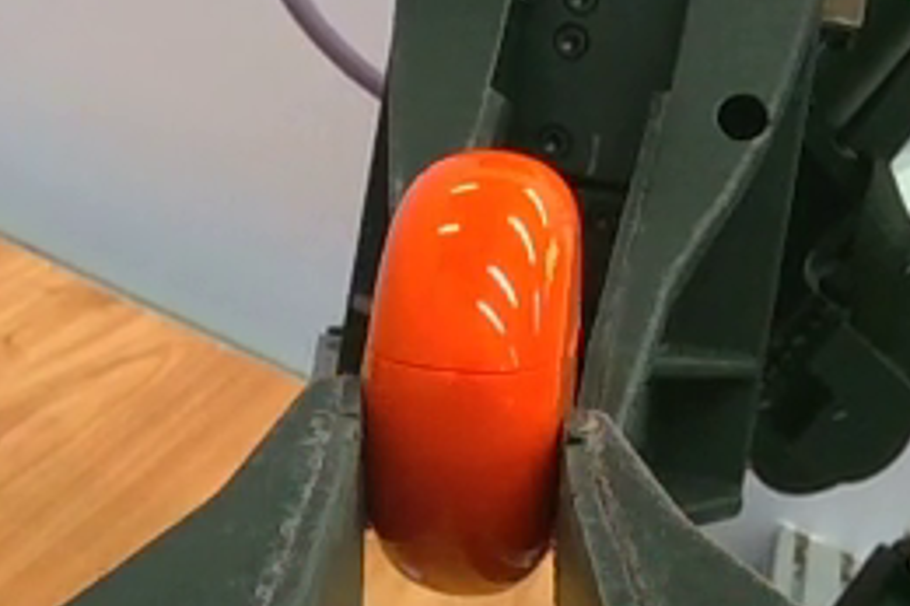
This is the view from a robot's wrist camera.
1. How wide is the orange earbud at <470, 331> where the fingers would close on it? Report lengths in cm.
2.0 cm
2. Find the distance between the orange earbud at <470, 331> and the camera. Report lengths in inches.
5.1 in
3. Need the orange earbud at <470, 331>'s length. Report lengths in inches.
1.8 in
